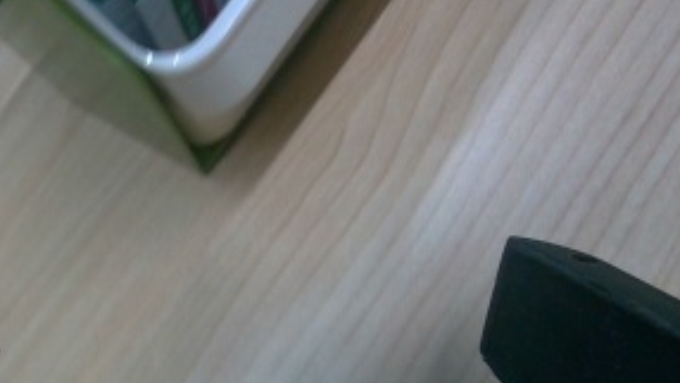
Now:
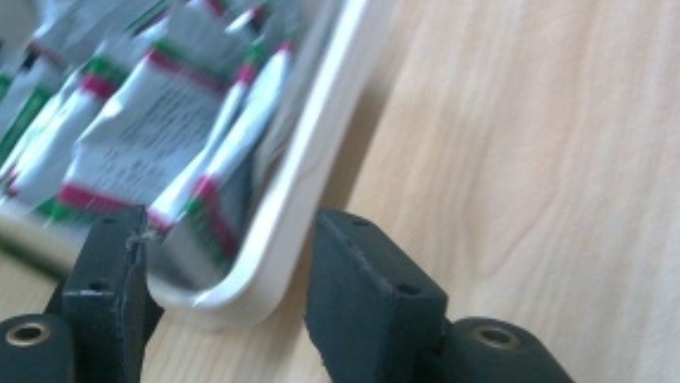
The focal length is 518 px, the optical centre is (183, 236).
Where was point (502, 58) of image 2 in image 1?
out of view
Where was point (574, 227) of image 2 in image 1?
out of view
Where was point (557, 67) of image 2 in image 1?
out of view
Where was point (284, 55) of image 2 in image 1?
out of view
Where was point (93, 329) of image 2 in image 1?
on the gripper
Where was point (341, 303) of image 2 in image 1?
on the gripper
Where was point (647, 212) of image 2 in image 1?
out of view
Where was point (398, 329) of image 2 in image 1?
on the gripper
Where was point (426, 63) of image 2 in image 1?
out of view
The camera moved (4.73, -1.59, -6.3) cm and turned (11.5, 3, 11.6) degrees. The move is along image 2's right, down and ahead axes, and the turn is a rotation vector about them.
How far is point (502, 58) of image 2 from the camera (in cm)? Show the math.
Same point in image 1: out of view, so can't triangulate
Depth ≈ 17.8 cm
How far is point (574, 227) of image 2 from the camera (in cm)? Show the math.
Same point in image 1: out of view, so can't triangulate
Depth ≈ 14.1 cm
